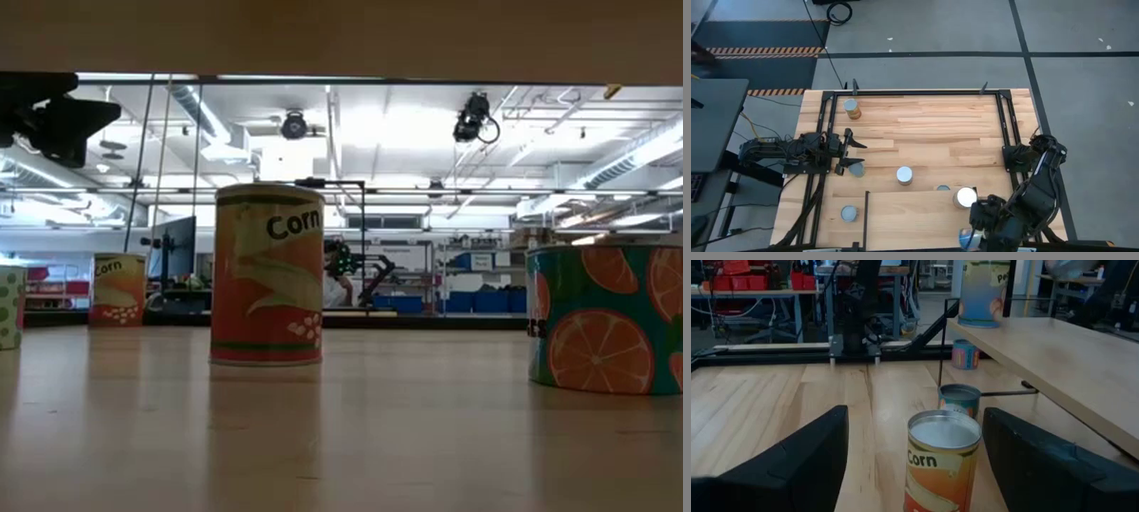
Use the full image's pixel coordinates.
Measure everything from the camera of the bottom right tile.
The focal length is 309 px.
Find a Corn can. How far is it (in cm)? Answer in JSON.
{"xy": [942, 473], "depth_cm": 26.8}
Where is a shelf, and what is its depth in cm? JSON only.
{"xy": [1083, 367], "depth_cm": 30.0}
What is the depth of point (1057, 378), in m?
0.272
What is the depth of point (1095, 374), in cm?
28.3
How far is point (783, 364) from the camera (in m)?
0.741
